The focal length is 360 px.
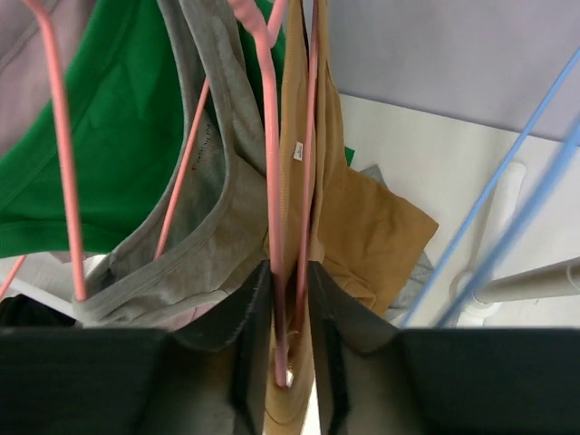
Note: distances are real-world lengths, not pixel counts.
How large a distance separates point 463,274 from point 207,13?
1.343 feet

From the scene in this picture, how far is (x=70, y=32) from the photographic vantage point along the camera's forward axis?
0.25m

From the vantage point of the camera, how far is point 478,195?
0.49 meters

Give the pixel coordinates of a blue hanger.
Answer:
(519, 227)

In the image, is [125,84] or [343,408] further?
[125,84]

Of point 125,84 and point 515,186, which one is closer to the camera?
point 125,84

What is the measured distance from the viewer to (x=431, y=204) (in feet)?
1.62

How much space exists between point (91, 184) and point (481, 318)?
0.44m

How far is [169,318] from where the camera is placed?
25.0cm

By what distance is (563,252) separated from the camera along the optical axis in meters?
0.45

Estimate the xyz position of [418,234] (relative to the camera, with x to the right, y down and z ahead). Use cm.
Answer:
(16.8, 1.7, 47.7)

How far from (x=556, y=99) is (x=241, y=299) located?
48.3cm

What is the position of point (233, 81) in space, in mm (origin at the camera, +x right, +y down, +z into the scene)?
(-43, -100, 251)

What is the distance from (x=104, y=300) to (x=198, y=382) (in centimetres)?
16.3

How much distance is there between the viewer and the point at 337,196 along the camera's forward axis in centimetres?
50.5

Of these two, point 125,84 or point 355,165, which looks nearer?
point 125,84

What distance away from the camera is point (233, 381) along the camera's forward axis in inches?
2.52

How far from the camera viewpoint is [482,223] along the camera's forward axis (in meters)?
0.48
